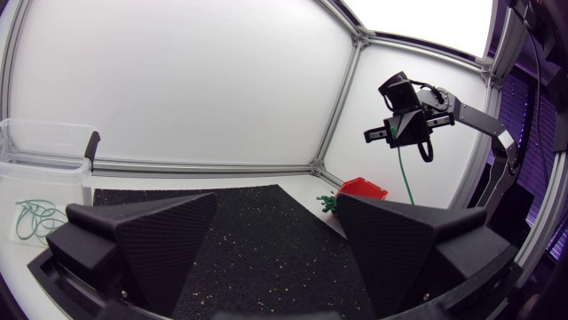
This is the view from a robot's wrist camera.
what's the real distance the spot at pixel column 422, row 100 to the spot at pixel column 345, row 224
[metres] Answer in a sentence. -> The distance is about 0.365 meters.
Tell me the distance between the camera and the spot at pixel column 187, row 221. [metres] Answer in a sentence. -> Its depth is about 0.073 meters.
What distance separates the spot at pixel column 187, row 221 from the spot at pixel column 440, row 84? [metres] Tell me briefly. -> Somewhere around 0.963 meters.
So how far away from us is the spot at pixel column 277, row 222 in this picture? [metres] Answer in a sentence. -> Its depth is about 0.508 meters.
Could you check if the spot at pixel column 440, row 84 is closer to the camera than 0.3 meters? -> No.
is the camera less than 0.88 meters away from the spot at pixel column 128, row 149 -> Yes.
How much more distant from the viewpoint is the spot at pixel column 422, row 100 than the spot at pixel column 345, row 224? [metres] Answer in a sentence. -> The spot at pixel column 422, row 100 is farther by 0.225 meters.
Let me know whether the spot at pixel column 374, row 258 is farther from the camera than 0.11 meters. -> No.
